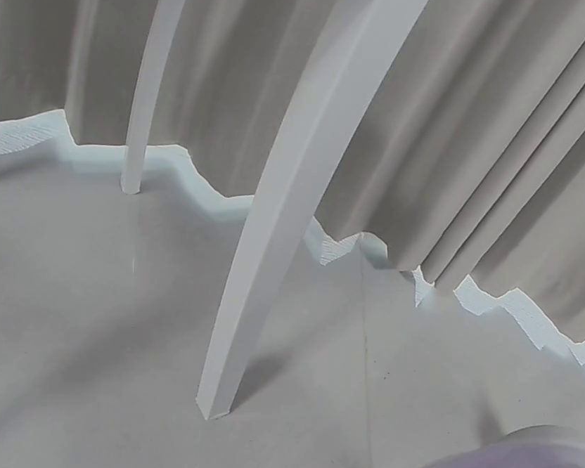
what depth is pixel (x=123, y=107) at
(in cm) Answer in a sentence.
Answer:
Pixel (x=123, y=107) sits 56.5 cm from the camera.
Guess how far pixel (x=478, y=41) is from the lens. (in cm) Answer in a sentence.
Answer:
From where the picture was taken, pixel (x=478, y=41) is about 46.9 cm away.
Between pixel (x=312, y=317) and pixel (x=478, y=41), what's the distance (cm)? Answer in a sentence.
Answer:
The Euclidean distance from pixel (x=312, y=317) to pixel (x=478, y=41) measures 46.3 cm.
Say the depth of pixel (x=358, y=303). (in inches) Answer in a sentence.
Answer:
Seen from the camera, pixel (x=358, y=303) lies at a depth of 21.3 in.
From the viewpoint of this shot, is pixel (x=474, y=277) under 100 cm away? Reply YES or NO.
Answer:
YES
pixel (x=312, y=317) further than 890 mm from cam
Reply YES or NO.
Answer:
NO
